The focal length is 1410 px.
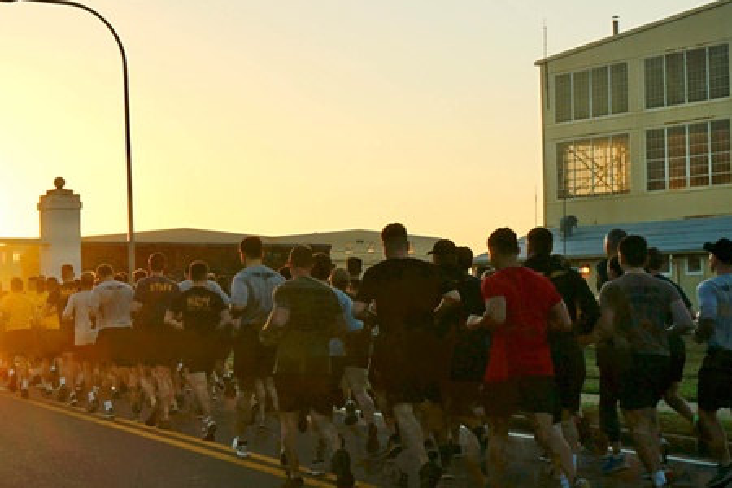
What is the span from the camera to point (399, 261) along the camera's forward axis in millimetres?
10883

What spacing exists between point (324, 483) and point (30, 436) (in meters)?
5.41

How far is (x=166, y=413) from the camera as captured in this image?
17.3m

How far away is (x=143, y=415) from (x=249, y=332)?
4.45 m

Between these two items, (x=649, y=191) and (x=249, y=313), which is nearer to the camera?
(x=249, y=313)

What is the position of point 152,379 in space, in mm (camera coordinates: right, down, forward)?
(-2653, 1685, 17315)

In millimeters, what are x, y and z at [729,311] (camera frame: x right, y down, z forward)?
(2871, 541, 11357)

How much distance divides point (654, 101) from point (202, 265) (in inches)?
1468

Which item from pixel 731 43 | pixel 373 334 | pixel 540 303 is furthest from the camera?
pixel 731 43

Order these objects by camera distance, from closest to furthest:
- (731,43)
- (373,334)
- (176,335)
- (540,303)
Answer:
(540,303) < (373,334) < (176,335) < (731,43)

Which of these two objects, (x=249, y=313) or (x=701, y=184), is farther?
(x=701, y=184)

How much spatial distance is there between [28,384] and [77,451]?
10304 millimetres

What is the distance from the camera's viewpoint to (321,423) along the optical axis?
37.6ft

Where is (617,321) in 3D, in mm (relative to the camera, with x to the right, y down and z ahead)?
(1917, 596, 10920)

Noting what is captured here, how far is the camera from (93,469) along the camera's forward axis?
12596 millimetres

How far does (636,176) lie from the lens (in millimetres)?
51203

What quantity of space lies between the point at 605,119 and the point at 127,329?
121ft

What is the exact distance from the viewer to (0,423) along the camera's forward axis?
57.3ft

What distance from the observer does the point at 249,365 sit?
549 inches

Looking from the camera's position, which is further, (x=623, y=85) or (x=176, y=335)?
(x=623, y=85)

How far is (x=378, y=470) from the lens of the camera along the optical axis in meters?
12.5

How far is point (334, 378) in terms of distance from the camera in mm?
11977

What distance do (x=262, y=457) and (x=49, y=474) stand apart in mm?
2158
